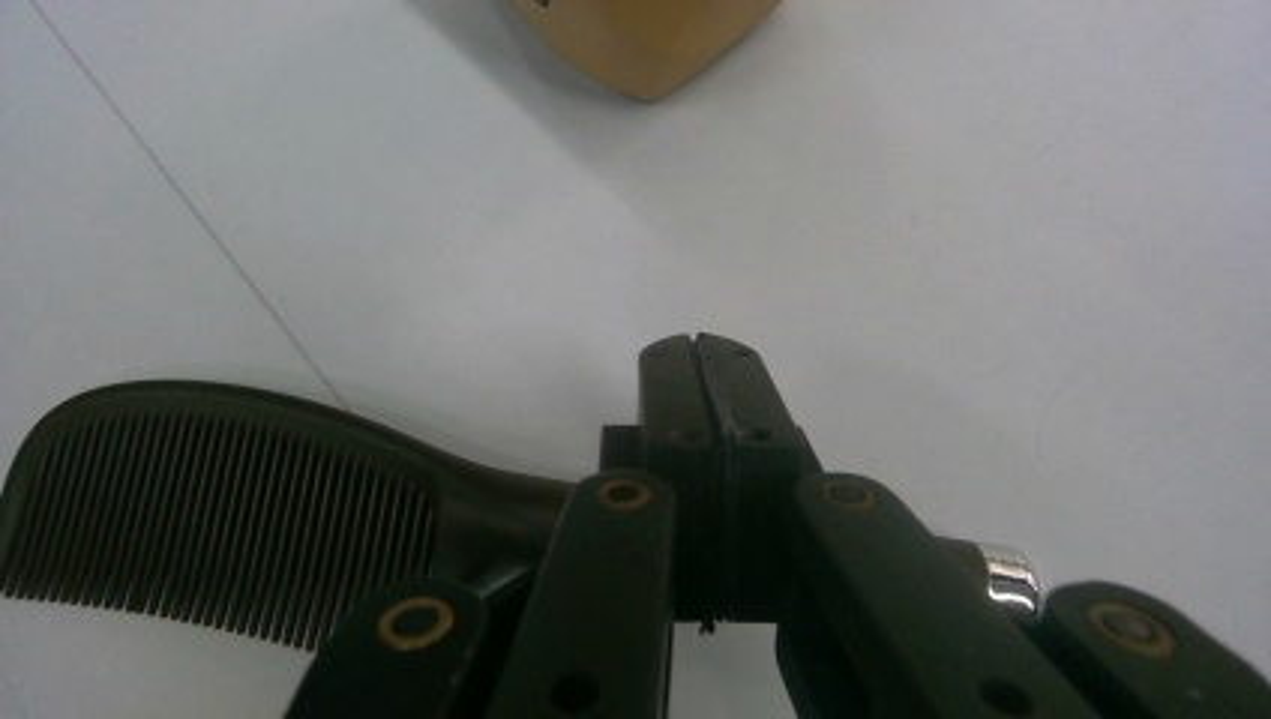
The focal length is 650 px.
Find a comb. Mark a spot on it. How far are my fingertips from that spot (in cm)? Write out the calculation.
Where the fingertips would meet: at (686, 396), depth ≈ 11.2 cm
Comb: at (226, 510), depth ≈ 14.1 cm
Forward = object depth − fingertip depth = 14.1 − 11.2 = 2.9 cm
Right of the fingertips ≈ -9.8 cm
Down from the fingertips ≈ 2.7 cm
Total distance = √(forward² + right² + down²) = √(2.9² + (-9.8)² + 2.7²) = 10.6 cm
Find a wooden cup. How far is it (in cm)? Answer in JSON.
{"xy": [651, 40], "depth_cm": 13.8}
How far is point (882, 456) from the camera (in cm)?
14.3
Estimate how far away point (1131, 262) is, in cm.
15.0
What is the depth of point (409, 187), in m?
0.162
